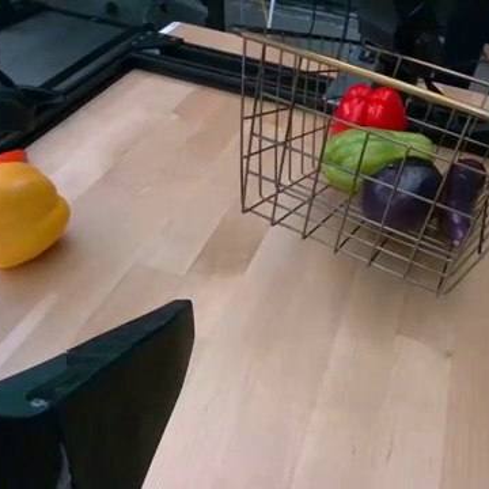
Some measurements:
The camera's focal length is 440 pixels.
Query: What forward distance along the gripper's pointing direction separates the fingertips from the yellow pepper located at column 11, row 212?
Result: 230mm
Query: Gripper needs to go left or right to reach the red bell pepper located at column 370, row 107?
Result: Right
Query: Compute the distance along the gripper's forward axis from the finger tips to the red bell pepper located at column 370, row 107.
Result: 313mm
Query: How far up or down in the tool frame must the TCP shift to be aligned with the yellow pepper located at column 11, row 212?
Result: Down 34mm
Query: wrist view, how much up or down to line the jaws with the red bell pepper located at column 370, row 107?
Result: Up 40mm
